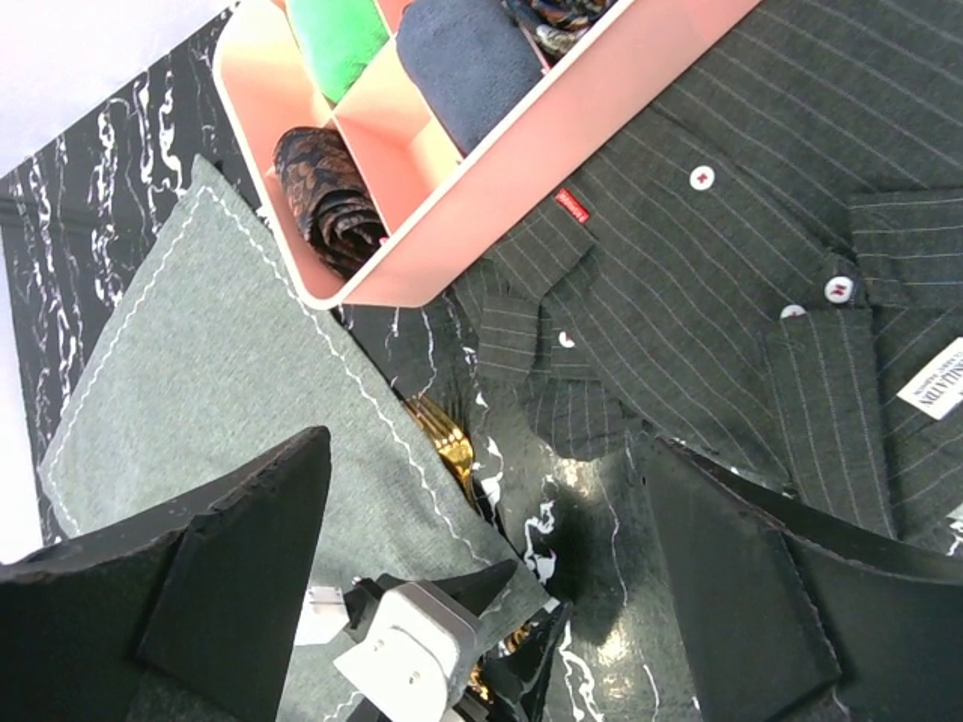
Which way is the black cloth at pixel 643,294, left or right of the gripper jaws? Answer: Right.
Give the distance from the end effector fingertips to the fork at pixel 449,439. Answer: 278 mm.
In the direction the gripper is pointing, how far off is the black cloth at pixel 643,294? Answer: 150 mm.
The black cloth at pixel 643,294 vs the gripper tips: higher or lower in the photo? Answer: Higher.
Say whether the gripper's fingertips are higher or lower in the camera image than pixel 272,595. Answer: Higher.
